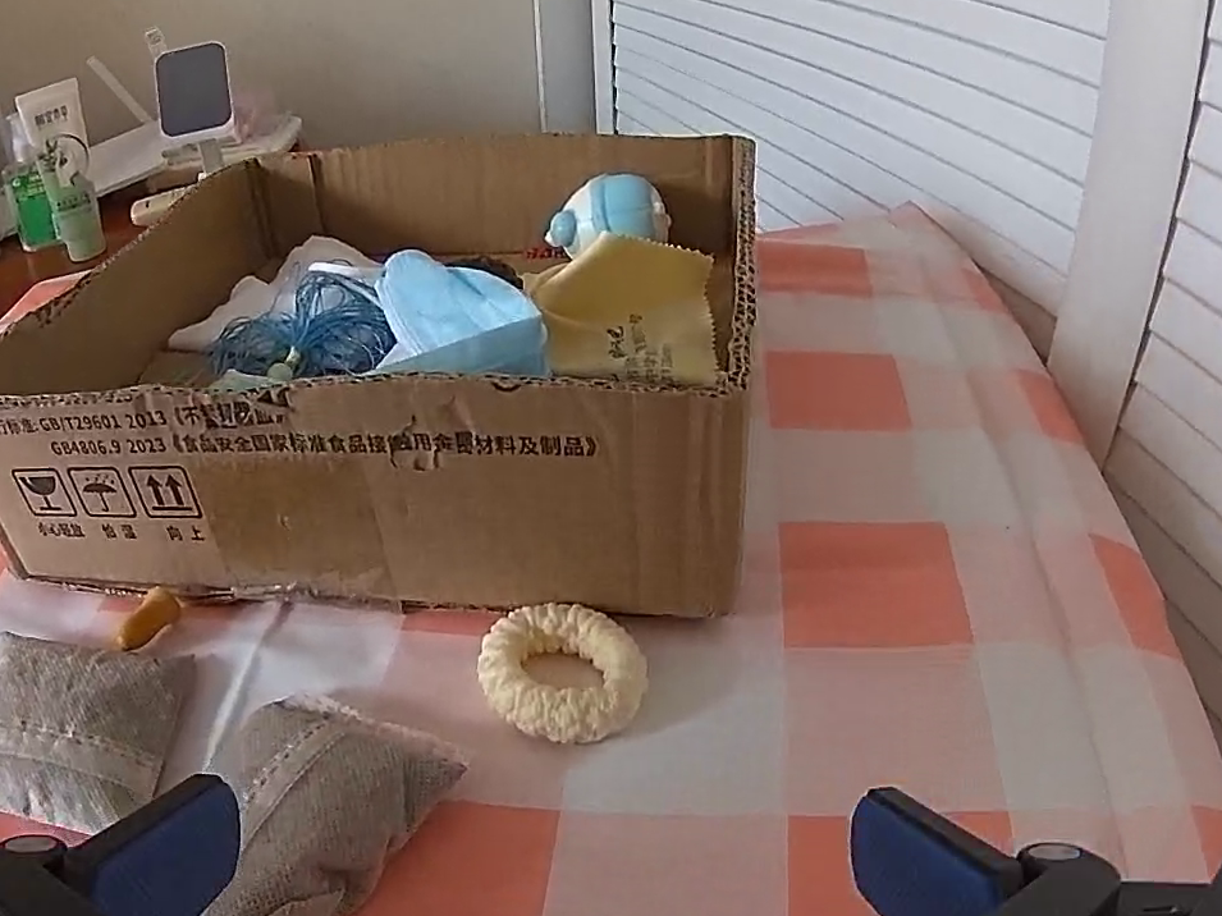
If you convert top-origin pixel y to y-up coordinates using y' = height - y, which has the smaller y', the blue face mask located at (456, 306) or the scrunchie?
the scrunchie
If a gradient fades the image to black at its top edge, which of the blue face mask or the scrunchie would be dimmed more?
the blue face mask
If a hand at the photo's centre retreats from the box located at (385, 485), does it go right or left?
right
